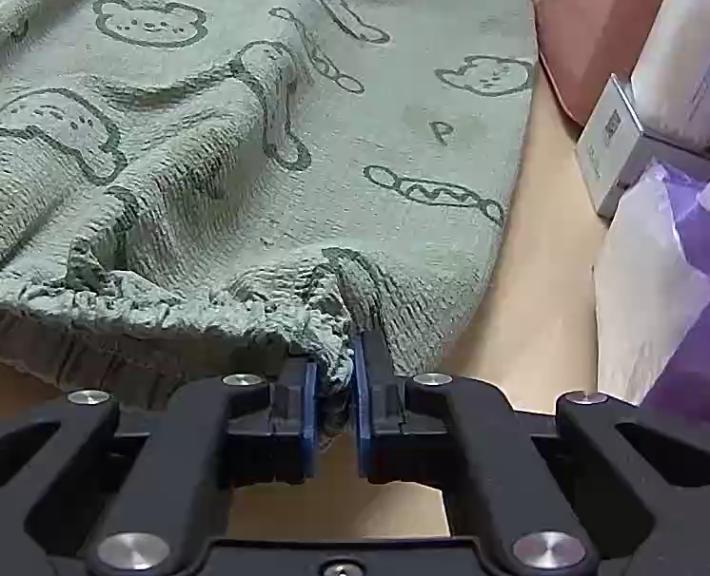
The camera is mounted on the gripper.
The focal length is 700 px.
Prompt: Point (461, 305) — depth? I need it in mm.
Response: 191 mm

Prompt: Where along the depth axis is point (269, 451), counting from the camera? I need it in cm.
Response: 9.3 cm

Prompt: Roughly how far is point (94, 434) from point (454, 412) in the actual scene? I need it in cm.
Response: 4.5 cm

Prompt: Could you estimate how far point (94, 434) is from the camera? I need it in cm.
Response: 8.2 cm

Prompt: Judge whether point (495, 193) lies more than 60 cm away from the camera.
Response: no

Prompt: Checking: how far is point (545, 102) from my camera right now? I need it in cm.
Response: 37.7 cm

